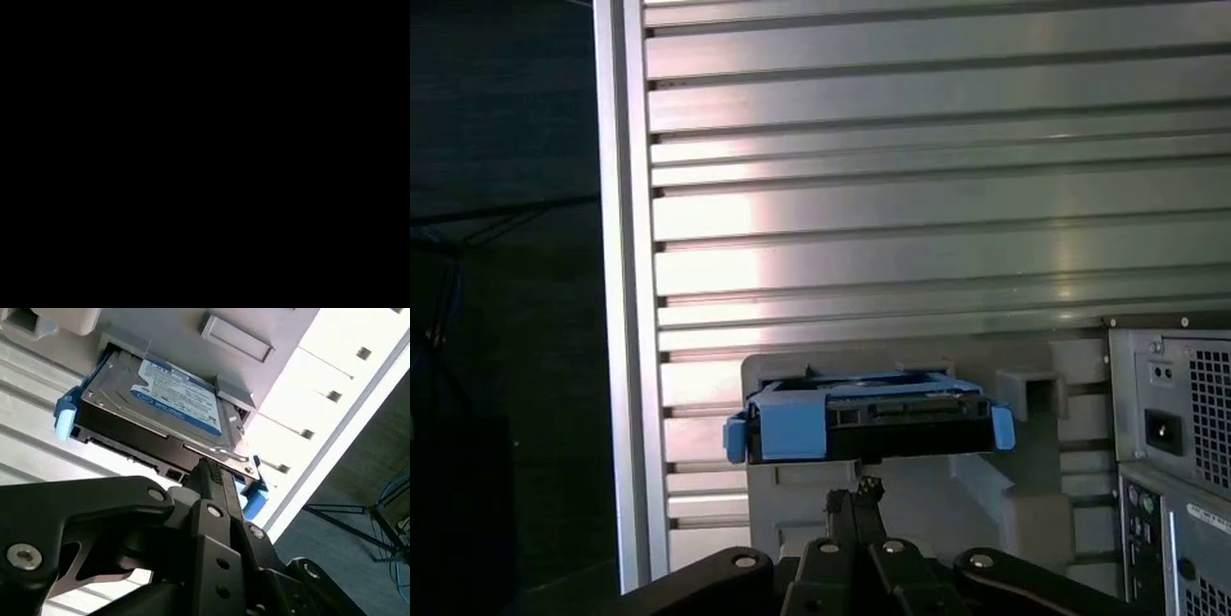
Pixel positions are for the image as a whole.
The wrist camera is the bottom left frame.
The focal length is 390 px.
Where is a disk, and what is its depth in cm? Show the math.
Location: (165, 400)
Endpoints: (87, 387), (246, 444)
Size in pixels = √((246 − 87)² + (444 − 387)²) = 169 px
True size ≈ 9.8 cm
Depth = focal length × true size ÷ size in pixels = 390 × 9.8 ÷ 169 = 22.6 cm
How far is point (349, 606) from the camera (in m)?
0.107
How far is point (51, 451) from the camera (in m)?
0.367
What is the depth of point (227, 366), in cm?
31.5
